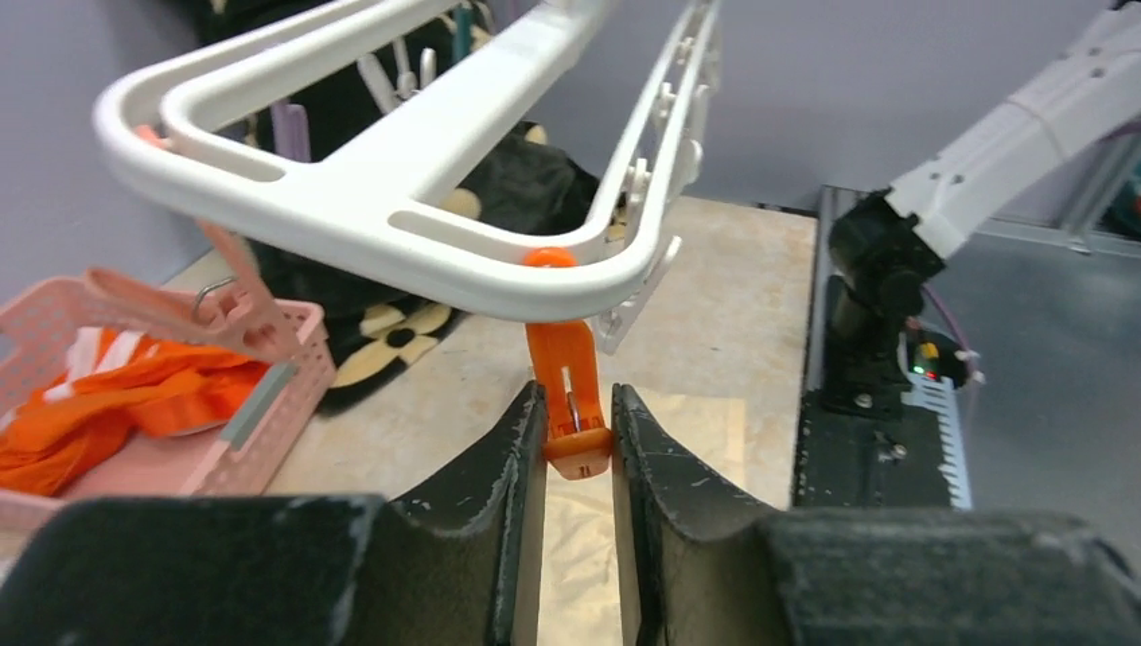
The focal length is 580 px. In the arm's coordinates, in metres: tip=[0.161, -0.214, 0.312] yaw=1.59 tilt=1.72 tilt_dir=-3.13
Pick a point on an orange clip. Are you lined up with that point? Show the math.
Orange clip: at (560, 342)
Where the gripper would land, going straight down: (579, 398)
Offset right in the picture ≈ -0.002 m
Offset up in the picture ≈ -0.008 m, after correcting for the viewing angle (in raw pixels, the point is above the landing spot)
Picture right, in the arm's axes = (cos(yaw), sin(yaw)) = (cos(1.59), sin(1.59)) = (-0.019, 1.000)
Picture up, in the arm's axes = (-sin(yaw), cos(yaw)) = (-1.000, -0.019)
Move = offset right × picture right + offset up × picture up = -0.002 × (-0.019, 1.000) + (-0.008) × (-1.000, -0.019) = (0.008, -0.002) m
Target = tip + move = (0.161, -0.214) + (0.008, -0.002) = (0.169, -0.216) m
Distance to move = √(0.008² + (-0.002)²) = 0.008 m
Lined up (within 0.02 m)? 0.008 < 0.02, so yes
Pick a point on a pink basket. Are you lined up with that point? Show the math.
Pink basket: at (215, 463)
Where the gripper would land, going straight down: (579, 398)
Offset right in the picture ≈ -0.257 m
Offset up in the picture ≈ 0.129 m, after correcting for the viewing angle (in raw pixels, the point is below the landing spot)
Picture right, in the arm's axes = (cos(yaw), sin(yaw)) = (cos(1.59), sin(1.59)) = (-0.019, 1.000)
Picture up, in the arm's axes = (-sin(yaw), cos(yaw)) = (-1.000, -0.019)
Move = offset right × picture right + offset up × picture up = -0.257 × (-0.019, 1.000) + 0.129 × (-1.000, -0.019) = (-0.124, -0.259) m
Target = tip + move = (0.161, -0.214) + (-0.124, -0.259) = (0.037, -0.473) m
Distance to move = √((-0.124)² + (-0.259)²) = 0.287 m
Lined up (within 0.02 m)? 0.287 ≥ 0.02, so no
